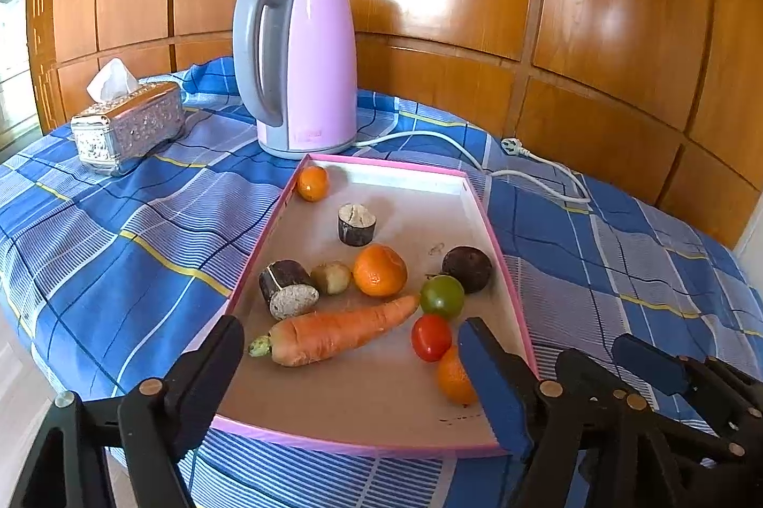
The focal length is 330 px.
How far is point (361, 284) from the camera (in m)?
0.23
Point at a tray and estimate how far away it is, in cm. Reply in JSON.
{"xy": [368, 401], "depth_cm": 17.4}
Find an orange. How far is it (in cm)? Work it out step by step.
Position in the image: (378, 268)
Endpoints: (361, 290), (397, 254)
Span in pixels = √((397 − 361)² + (290 − 254)²) = 51 px
Physical span ≈ 3.8 cm
Depth = focal length × physical span / span in pixels = 330 × 3.8 / 51 = 24.6 cm
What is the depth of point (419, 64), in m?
0.51
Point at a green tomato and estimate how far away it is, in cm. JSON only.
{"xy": [443, 295], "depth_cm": 21.1}
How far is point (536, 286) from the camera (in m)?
0.27
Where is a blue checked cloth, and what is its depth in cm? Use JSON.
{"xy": [107, 276], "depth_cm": 23.0}
